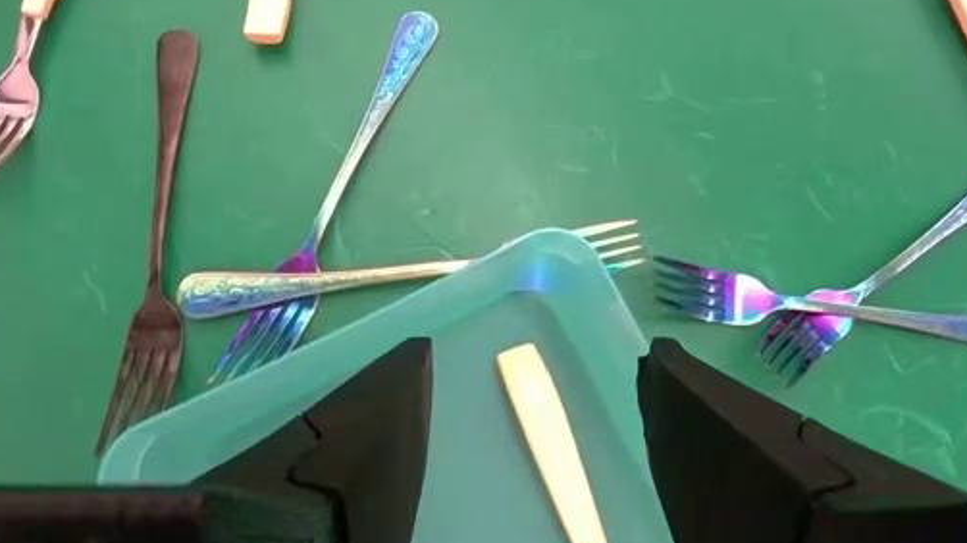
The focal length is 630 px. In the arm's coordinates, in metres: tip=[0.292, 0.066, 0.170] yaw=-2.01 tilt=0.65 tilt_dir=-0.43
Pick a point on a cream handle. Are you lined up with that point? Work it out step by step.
Cream handle: at (549, 439)
Going straight down, the gripper lands at: (497, 414)
Offset right in the image ≈ 0.022 m
Offset up in the image ≈ -0.011 m
Image right, in the arm's axes = (cos(yaw), sin(yaw)) = (cos(-2.01), sin(-2.01)) = (-0.425, -0.905)
Image up, in the arm's axes = (-sin(yaw), cos(yaw)) = (0.905, -0.425)
Move = offset right × image right + offset up × image up = 0.022 × (-0.425, -0.905) + (-0.011) × (0.905, -0.425) = (-0.019, -0.015) m
Target = tip + move = (0.292, 0.066) + (-0.019, -0.015) = (0.273, 0.051) m
Distance to move = √((-0.019)² + (-0.015)²) = 0.024 m
Lined up (within 0.02 m)? 0.024 ≥ 0.02, so no
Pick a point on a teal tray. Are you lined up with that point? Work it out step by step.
Teal tray: at (472, 414)
Going straight down, the gripper lands at: (497, 414)
Offset right in the image ≈ -0.011 m
Offset up in the image ≈ -0.001 m
Image right, in the arm's axes = (cos(yaw), sin(yaw)) = (cos(-2.01), sin(-2.01)) = (-0.425, -0.905)
Image up, in the arm's axes = (-sin(yaw), cos(yaw)) = (0.905, -0.425)
Move = offset right × image right + offset up × image up = -0.011 × (-0.425, -0.905) + (-0.001) × (0.905, -0.425) = (0.004, 0.010) m
Target = tip + move = (0.292, 0.066) + (0.004, 0.010) = (0.296, 0.076) m
Distance to move = √(0.004² + 0.010²) = 0.011 m
Lined up (within 0.02 m)? 0.011 < 0.02, so yes
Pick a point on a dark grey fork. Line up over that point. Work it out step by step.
Dark grey fork: at (162, 220)
Going straight down, the gripper lands at: (497, 414)
Offset right in the image ≈ -0.155 m
Offset up in the image ≈ 0.084 m
Image right, in the arm's axes = (cos(yaw), sin(yaw)) = (cos(-2.01), sin(-2.01)) = (-0.425, -0.905)
Image up, in the arm's axes = (-sin(yaw), cos(yaw)) = (0.905, -0.425)
Move = offset right × image right + offset up × image up = -0.155 × (-0.425, -0.905) + 0.084 × (0.905, -0.425) = (0.142, 0.105) m
Target = tip + move = (0.292, 0.066) + (0.142, 0.105) = (0.434, 0.171) m
Distance to move = √(0.142² + 0.105²) = 0.177 m
Lined up to begin with (within 0.02 m)? 0.177 ≥ 0.02, so no
